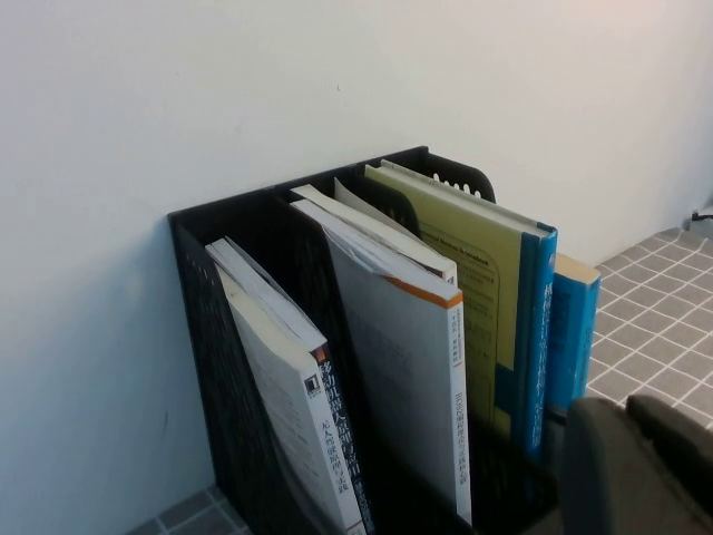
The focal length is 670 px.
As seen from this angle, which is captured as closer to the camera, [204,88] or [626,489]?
[626,489]

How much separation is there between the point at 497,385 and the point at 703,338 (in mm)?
453

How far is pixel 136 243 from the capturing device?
0.51m

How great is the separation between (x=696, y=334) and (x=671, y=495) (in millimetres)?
861

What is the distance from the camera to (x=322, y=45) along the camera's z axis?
1.786 ft

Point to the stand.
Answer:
(224, 369)

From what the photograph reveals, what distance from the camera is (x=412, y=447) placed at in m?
0.49

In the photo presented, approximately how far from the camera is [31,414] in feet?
1.66

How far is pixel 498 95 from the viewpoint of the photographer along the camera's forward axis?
28.17 inches

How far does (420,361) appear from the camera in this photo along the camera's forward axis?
43.1cm

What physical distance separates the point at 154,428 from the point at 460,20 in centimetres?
46.5

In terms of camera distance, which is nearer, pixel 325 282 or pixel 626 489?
pixel 626 489

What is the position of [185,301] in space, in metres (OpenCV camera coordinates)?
(-0.134, 0.020, 0.541)

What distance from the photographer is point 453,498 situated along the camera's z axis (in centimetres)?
47.0

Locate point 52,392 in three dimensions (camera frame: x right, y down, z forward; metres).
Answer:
(-0.225, 0.088, 0.511)

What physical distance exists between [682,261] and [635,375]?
1.073 feet

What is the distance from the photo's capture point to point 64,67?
426mm

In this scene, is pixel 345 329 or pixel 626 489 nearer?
pixel 626 489
